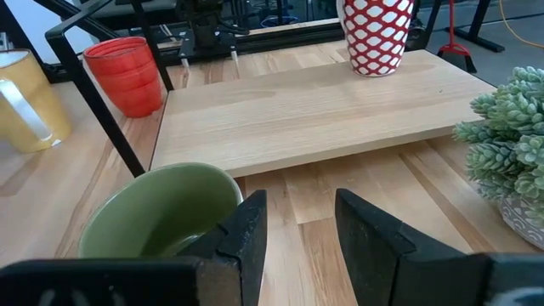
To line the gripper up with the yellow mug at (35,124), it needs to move 32.2 cm to the left.
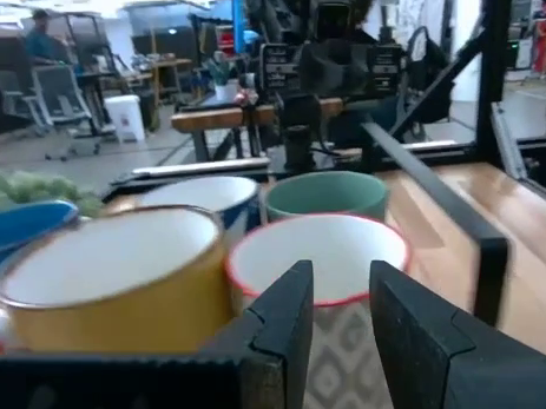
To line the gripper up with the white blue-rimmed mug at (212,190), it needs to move 8.4 cm to the left.
